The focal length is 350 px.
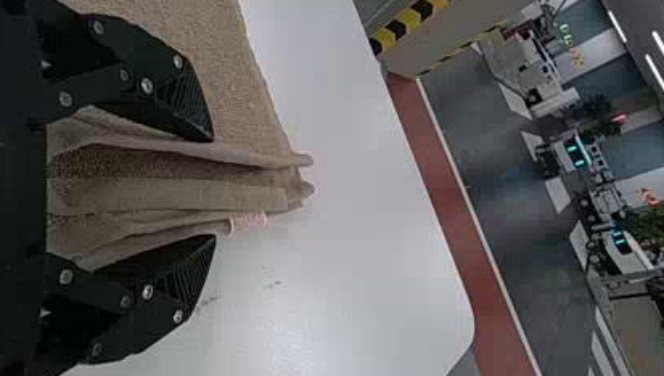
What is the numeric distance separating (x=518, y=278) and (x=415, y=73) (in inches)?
80.10

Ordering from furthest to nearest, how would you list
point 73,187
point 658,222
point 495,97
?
1. point 658,222
2. point 495,97
3. point 73,187

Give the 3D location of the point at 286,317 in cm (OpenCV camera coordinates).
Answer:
(-3.0, 8.7, 23.5)

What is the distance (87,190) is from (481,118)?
457.7 centimetres

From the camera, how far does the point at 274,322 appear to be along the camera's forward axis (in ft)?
0.75

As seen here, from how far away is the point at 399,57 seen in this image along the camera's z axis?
243.3 centimetres

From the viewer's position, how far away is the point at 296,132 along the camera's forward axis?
12.31 inches

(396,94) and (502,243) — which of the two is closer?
(396,94)

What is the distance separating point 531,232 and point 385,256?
4267mm

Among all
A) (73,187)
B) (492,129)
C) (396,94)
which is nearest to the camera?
(73,187)

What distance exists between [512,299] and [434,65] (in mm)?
1998

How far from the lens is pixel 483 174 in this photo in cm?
346.7

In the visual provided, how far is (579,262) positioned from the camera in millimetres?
5252

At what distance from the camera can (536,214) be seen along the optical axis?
174.74 inches

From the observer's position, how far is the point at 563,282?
163.95 inches

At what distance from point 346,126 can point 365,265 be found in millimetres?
150

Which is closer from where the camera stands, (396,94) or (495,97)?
(396,94)

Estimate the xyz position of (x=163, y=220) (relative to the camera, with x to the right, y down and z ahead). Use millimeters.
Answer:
(-94, 18, 195)

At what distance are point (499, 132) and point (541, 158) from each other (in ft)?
6.78

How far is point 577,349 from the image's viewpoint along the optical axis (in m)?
3.55

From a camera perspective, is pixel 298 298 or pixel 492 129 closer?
pixel 298 298

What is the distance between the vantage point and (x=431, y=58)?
2.61 metres

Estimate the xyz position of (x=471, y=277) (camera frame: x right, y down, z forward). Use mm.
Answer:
(986, 630, 2440)
